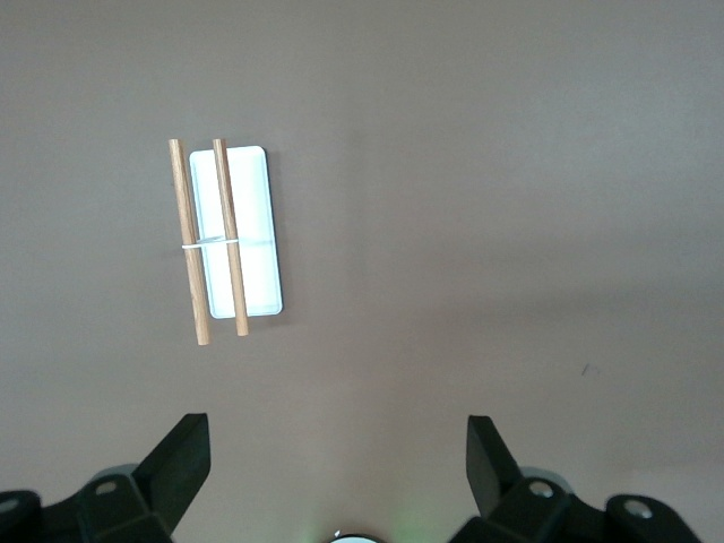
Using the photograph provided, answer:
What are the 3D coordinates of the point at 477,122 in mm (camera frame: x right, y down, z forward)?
(156, -213, 605)

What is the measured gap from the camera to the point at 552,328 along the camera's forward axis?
649mm

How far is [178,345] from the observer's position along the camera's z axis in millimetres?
662

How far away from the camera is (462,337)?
653 millimetres

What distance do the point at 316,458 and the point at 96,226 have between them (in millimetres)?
481

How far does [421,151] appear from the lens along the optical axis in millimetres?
612

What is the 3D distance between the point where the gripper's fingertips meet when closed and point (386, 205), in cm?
49.0

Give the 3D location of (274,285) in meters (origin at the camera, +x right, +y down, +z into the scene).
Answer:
(-0.133, 0.014, 0.642)

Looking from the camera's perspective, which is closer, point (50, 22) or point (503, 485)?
point (503, 485)

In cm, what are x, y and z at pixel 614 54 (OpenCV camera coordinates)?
(33.8, -30.0, 58.9)

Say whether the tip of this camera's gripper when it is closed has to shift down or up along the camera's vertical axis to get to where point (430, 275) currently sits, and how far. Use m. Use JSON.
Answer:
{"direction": "up", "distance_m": 0.064}

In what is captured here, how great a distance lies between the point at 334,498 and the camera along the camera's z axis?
2.286 feet

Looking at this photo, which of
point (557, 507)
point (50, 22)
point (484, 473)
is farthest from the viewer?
point (50, 22)

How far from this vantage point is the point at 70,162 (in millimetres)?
622

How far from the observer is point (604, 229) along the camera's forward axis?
2.050ft

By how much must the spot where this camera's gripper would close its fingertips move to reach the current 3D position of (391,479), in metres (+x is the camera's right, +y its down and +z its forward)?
(0.052, 0.258, 0.526)

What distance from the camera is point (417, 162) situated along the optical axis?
615mm

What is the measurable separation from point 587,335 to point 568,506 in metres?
0.620

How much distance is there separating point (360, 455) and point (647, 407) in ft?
1.469

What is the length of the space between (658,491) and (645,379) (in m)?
0.190

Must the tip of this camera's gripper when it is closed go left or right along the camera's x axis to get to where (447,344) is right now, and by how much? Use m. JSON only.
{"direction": "right", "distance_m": 0.132}

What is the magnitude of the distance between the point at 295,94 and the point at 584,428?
65.5 cm

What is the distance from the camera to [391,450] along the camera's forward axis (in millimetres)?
683

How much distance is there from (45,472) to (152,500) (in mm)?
782

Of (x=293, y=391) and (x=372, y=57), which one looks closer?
(x=372, y=57)

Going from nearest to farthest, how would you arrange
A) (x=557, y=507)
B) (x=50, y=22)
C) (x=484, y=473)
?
(x=557, y=507)
(x=484, y=473)
(x=50, y=22)

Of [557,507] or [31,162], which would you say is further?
[31,162]
